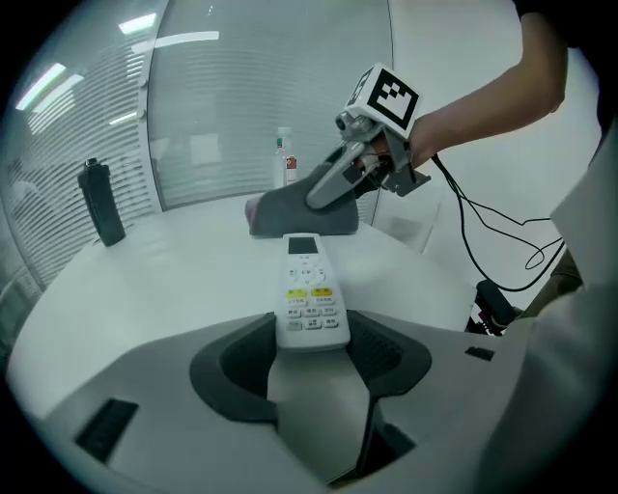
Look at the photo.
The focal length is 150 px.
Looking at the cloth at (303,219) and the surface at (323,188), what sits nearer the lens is the surface at (323,188).
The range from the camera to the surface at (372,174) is 180 mm.
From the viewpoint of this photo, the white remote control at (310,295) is 98 mm away.
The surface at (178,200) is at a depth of 393 mm.
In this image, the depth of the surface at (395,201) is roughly 727 mm.
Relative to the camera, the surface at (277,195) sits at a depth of 191 mm.
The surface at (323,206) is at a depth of 186 mm.
